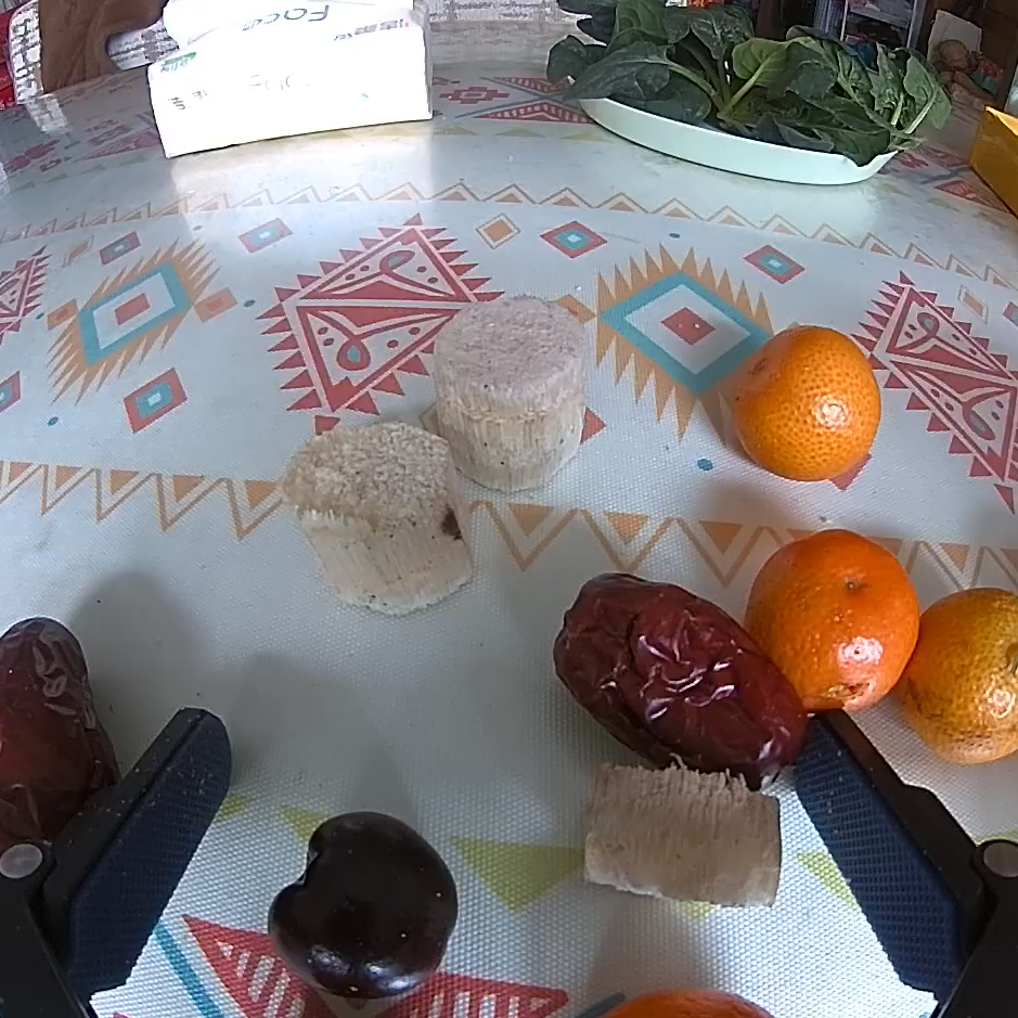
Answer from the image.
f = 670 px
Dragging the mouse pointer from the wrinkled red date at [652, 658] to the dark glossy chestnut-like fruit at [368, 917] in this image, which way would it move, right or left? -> left
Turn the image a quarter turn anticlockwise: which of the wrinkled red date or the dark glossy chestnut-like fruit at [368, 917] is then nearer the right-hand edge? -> the dark glossy chestnut-like fruit
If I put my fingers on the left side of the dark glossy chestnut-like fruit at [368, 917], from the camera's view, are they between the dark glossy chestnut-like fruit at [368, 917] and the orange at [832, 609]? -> no
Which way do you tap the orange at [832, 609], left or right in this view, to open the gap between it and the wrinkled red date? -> right
